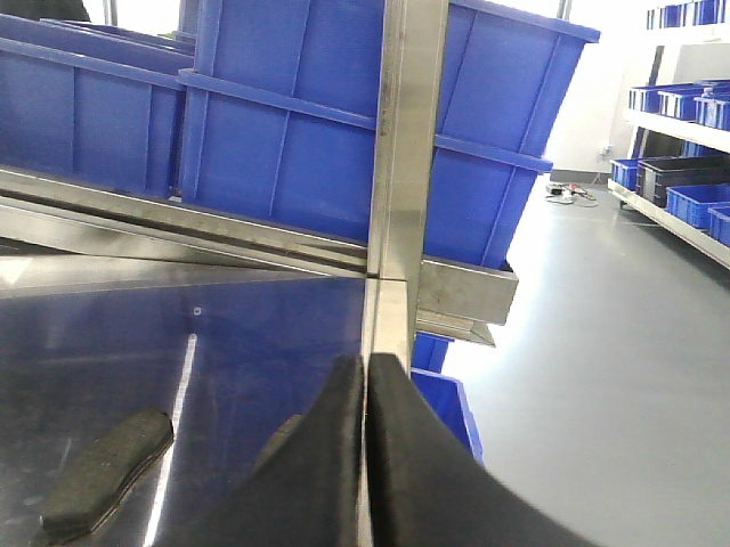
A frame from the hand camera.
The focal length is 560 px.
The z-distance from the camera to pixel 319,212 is 74.6 cm.
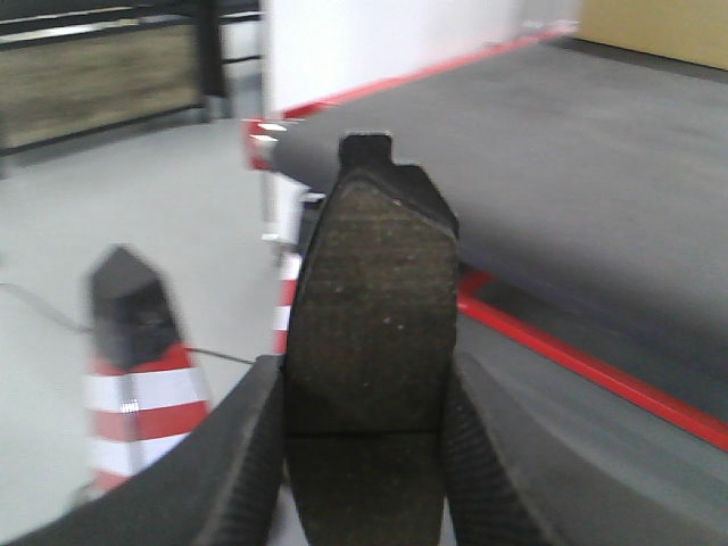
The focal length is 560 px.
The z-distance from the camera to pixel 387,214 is 11.7 cm.
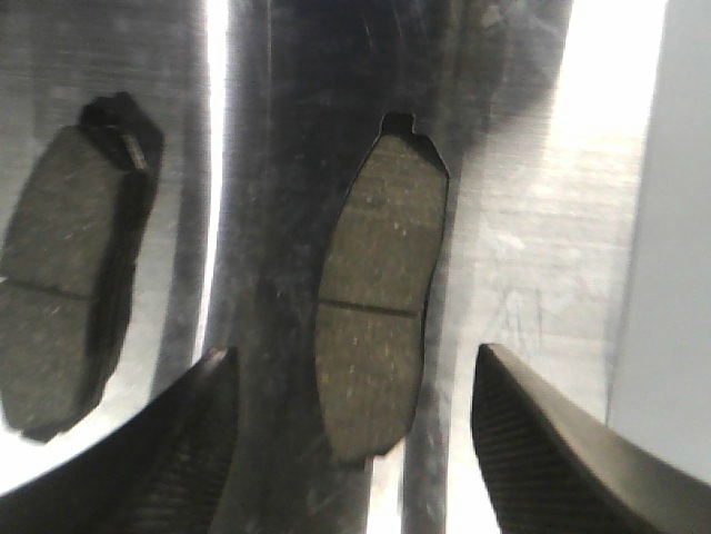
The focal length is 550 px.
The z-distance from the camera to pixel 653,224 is 18.0 cm.
